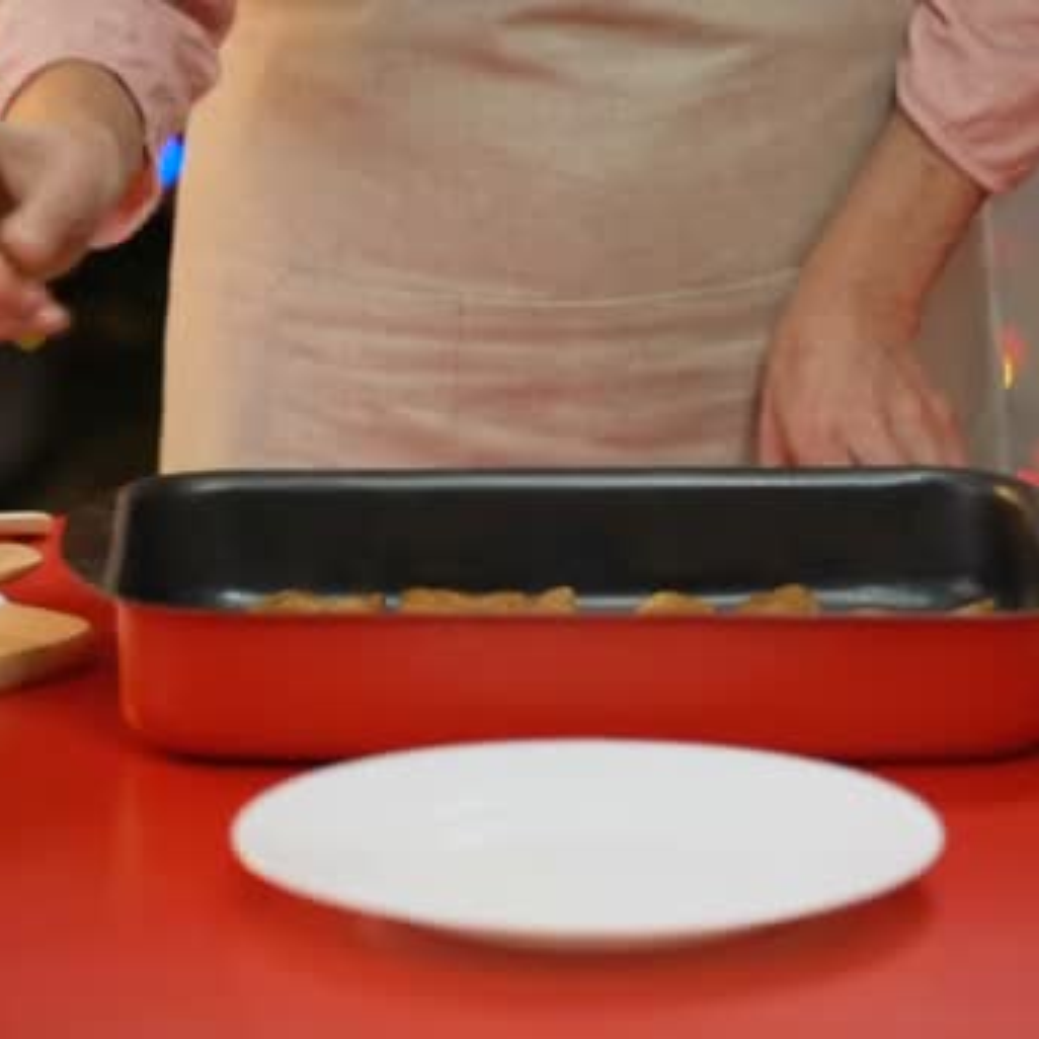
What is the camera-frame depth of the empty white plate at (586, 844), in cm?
152.7
